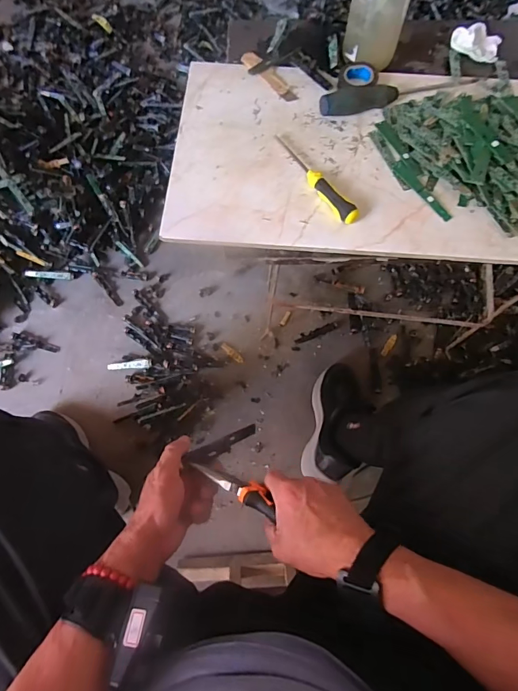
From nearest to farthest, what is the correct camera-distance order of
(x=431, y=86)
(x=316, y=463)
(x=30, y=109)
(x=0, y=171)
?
(x=431, y=86), (x=316, y=463), (x=0, y=171), (x=30, y=109)

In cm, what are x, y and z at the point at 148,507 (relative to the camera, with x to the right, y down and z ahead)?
(-10.4, 15.2, 37.9)

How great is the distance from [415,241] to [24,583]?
51.1 cm

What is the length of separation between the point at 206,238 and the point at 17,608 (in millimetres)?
391

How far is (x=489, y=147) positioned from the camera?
1.552ft

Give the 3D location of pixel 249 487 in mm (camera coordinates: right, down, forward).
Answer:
(-10, 143, 407)

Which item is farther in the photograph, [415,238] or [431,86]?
[431,86]

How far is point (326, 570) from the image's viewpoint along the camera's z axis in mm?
336

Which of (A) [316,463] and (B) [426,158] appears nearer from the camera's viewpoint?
(B) [426,158]

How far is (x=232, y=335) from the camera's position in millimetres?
889

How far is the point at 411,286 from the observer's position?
3.012 ft

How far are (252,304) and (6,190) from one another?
22.27 inches

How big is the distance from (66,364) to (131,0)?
108.2 centimetres

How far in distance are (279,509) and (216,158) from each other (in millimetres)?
413

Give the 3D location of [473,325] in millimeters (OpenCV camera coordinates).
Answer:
(400, -38, 750)

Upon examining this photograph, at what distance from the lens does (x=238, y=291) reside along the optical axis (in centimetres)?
92.6

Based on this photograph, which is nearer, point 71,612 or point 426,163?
point 71,612

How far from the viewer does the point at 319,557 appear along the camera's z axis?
342mm

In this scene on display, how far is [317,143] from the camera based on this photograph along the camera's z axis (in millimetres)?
511

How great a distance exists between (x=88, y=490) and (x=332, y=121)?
653 millimetres

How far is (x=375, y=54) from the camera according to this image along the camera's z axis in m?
0.545

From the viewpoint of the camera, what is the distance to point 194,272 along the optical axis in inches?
37.14

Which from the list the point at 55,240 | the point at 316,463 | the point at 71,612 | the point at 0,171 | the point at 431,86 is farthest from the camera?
the point at 55,240
